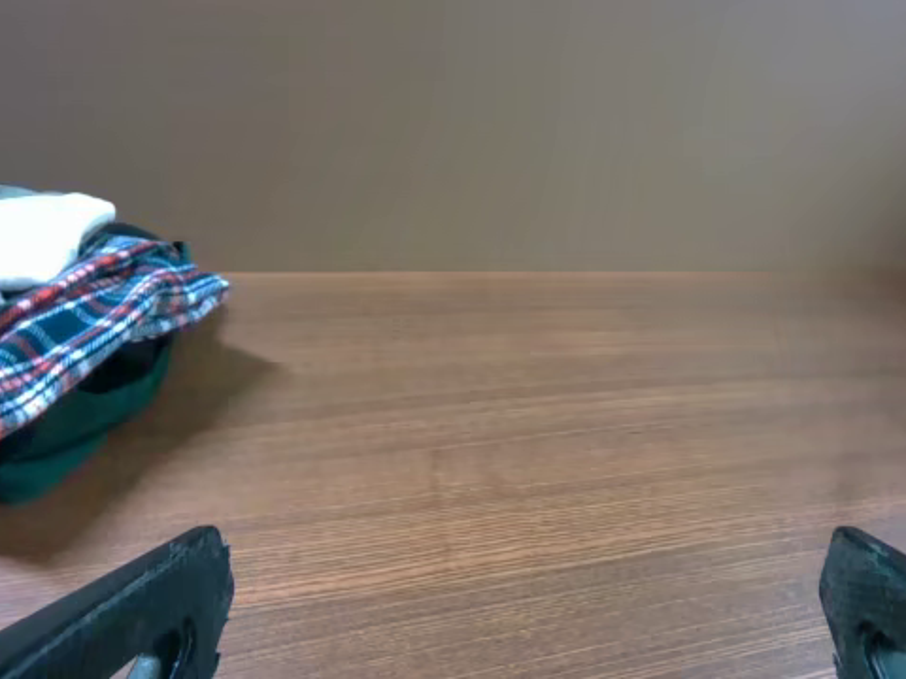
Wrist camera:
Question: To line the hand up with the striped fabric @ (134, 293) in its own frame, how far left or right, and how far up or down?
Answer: It's 22.7 centimeters left and 5.6 centimeters down.

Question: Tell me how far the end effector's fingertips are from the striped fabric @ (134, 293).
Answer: I'd put it at 34.5 centimeters.

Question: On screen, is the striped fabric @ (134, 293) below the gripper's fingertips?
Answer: No.

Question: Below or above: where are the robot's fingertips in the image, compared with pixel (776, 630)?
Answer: In the image, the robot's fingertips are above pixel (776, 630).

